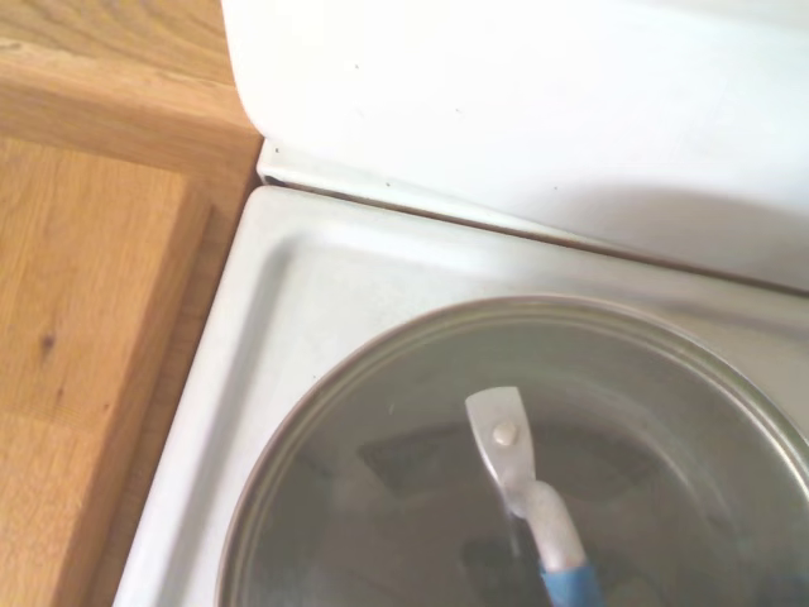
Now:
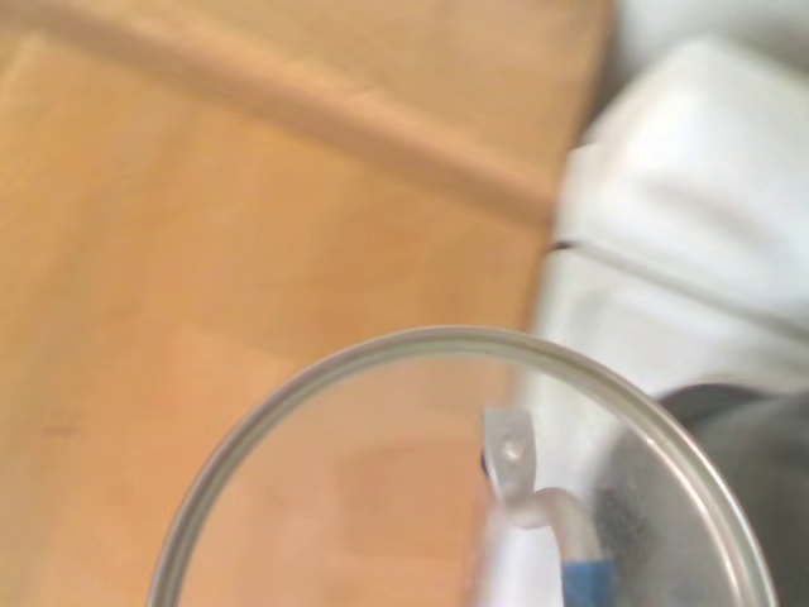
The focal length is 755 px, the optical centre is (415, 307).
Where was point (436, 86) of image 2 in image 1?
[76, 19]
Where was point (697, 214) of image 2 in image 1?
[359, 106]
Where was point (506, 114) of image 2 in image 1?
[167, 33]
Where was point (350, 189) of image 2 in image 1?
out of view
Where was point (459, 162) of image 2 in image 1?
[105, 103]
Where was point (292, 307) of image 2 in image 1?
out of view
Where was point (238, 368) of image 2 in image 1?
out of view
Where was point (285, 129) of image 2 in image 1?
out of view
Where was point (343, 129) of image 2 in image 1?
out of view
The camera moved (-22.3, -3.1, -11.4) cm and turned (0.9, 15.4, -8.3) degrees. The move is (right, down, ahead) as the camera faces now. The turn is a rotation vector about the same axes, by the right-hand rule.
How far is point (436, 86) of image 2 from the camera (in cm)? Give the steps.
In image 1: (76, 19)
Lens distortion: small
With the camera's turn undone = (76, 19) rotated by (-0.9, -15.4, 8.3) degrees = (-148, -85)
Disparity in x = -148 - 436 = -584 px
Pixels from centre = -148 - 415 = -563 px
Depth = (focal length * move right - pixels from centre * move ahead) / disparity = (755 * (-22.3) - (-563) * (-11.4)) / (-584) = (-16836.5 - 6418.2) / (-584) = -23254.7 / (-584) = 39.8 cm
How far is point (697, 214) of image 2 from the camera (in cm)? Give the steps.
In image 1: (359, 106)
Lens distortion: small
With the camera's turn undone = (359, 106) rotated by (-0.9, -15.4, 8.3) degrees = (178, 87)
Disparity in x = 178 - 697 = -519 px
Pixels from centre = 178 - 415 = -237 px
Depth = (focal length * move right - pixels from centre * move ahead) / disparity = (755 * (-22.3) - (-237) * (-11.4)) / (-519) = (-16836.5 - 2701.8) / (-519) = -19538.3 / (-519) = 37.6 cm
